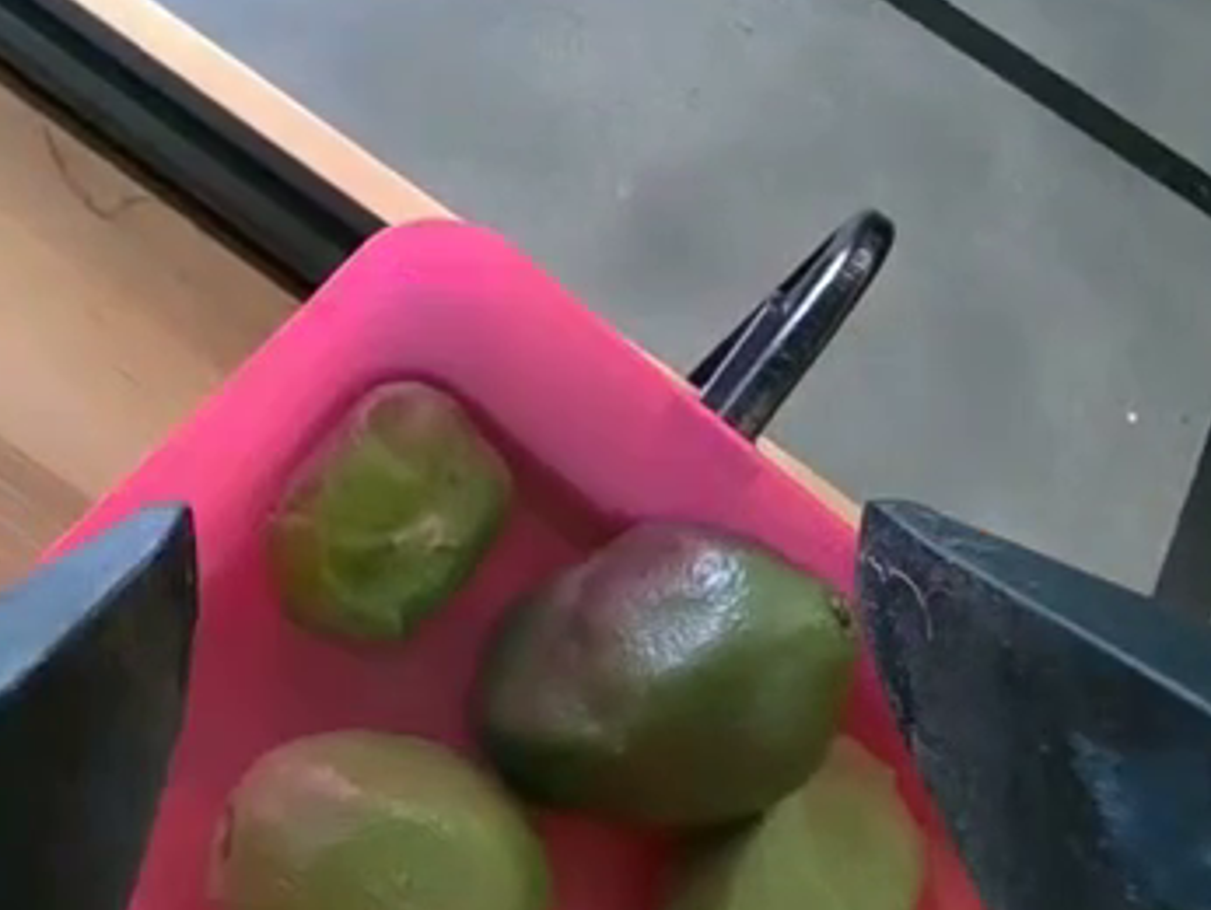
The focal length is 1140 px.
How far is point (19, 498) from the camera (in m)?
0.234
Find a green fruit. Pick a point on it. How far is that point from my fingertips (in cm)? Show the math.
Where the fingertips would meet: pixel (552, 547), depth ≈ 10.9 cm
Green fruit: pixel (376, 876), depth ≈ 17.8 cm
Ahead = object depth - fingertip depth = 17.8 - 10.9 = 6.9 cm
Right of the fingertips ≈ -2.1 cm
Down from the fingertips ≈ 6.4 cm
Total distance = √(ahead² + right² + down²) = √(6.9² + (-2.1)² + 6.4²) = 9.6 cm
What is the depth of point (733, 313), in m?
1.336
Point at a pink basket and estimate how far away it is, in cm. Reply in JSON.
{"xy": [439, 313], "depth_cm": 20.8}
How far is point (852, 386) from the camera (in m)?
1.329
